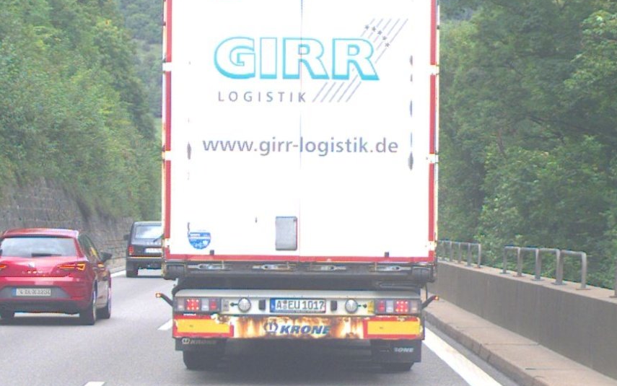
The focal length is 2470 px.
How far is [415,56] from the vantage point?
72.5ft

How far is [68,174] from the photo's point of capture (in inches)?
2759

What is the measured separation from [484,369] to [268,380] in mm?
3069

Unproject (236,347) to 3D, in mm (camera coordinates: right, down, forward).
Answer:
(-720, 1530, 24599)

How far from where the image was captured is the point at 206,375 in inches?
968

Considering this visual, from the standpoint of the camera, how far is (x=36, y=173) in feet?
198

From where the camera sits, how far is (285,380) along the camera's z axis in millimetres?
23907

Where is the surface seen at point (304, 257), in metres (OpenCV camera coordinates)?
(-0.04, 0.57, 22.07)

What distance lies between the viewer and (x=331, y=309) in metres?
22.5

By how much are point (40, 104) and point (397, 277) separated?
40783 mm

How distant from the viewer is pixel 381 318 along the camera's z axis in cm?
2234

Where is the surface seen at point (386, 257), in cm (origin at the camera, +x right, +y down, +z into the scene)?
(70, 57, 2213)

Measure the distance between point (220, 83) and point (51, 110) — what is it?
1700 inches

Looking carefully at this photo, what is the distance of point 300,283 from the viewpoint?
84.5 feet

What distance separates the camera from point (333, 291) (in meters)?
25.8
